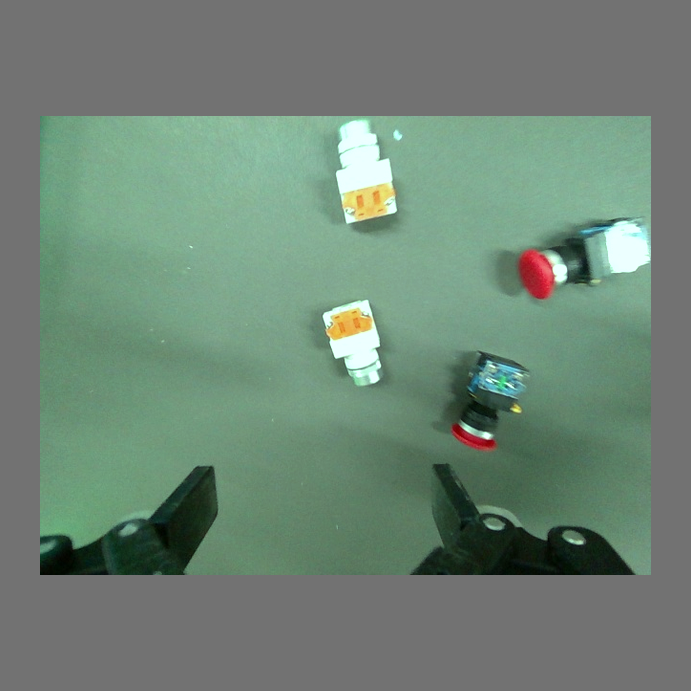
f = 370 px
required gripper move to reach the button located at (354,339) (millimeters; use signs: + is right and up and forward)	(15, 60, 123)
